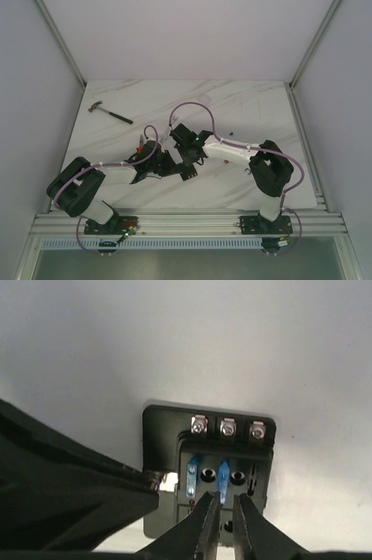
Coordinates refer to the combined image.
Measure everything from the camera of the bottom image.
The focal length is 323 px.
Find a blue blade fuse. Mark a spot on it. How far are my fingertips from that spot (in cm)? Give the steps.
Where the fingertips would meet: pixel (219, 499), depth ≈ 14.9 cm
Blue blade fuse: pixel (224, 476), depth ≈ 16.2 cm
Forward = object depth - fingertip depth = 16.2 - 14.9 = 1.3 cm
Right of the fingertips ≈ 0.2 cm
Down from the fingertips ≈ -1.0 cm
Distance = sqrt(forward^2 + right^2 + down^2) = sqrt(1.3^2 + 0.2^2 + (-1.0)^2) = 1.7 cm
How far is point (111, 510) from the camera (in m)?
0.14
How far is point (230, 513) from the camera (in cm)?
17.3
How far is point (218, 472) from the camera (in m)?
0.17
